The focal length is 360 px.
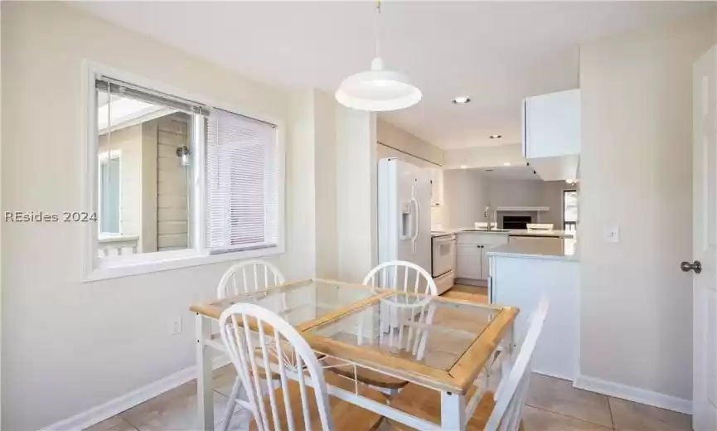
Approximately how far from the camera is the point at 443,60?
2525 millimetres

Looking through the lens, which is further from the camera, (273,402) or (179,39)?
(179,39)

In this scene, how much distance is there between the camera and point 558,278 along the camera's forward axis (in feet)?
8.02

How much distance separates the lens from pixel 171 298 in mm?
2361

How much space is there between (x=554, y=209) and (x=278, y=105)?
22.5 ft

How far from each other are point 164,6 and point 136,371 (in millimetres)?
2089

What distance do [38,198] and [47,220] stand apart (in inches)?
4.6

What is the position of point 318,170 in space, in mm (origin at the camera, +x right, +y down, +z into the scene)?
(-349, -397, 3154)

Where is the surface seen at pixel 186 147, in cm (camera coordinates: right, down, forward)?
(-128, -50, 268)

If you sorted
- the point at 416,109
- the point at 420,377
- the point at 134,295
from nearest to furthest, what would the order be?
the point at 420,377 < the point at 134,295 < the point at 416,109

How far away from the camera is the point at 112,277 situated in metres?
2.04

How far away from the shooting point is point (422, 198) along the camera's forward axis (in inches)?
157

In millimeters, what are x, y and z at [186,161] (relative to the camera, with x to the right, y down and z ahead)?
(-1275, -404, 2670)

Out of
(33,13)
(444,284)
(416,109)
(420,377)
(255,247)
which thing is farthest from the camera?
(444,284)

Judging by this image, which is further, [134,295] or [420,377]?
[134,295]

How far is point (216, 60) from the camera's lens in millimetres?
2543

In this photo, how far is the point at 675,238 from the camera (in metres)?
2.02

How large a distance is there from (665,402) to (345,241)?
8.03 ft

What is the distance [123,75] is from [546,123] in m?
2.68

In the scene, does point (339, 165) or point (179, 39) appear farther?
point (339, 165)

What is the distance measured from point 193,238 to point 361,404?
2017 mm

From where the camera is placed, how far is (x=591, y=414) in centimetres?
199

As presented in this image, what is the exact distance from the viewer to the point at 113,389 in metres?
2.06
